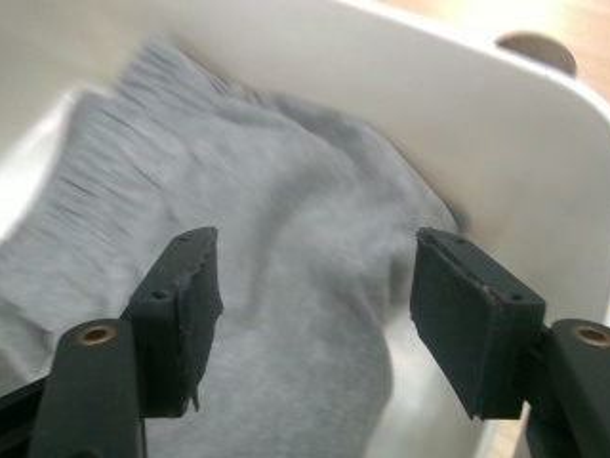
From where this photo was taken, how far away is the smooth grey cloth at [275, 191]?
Answer: 165mm
From where this photo was taken, how far away is the point at [475, 46]?
Answer: 136mm
From where this photo was taken, how far away is the point at [591, 65]?
Answer: 258mm
